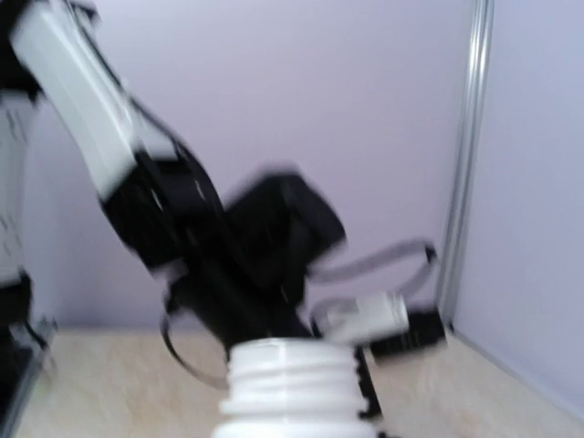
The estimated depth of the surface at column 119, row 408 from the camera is 508 mm.
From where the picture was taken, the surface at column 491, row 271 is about 825 mm away.
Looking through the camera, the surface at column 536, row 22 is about 711 mm away.
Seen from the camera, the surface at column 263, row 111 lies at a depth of 761 mm.
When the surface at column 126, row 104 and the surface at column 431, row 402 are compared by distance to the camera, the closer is the surface at column 126, row 104.
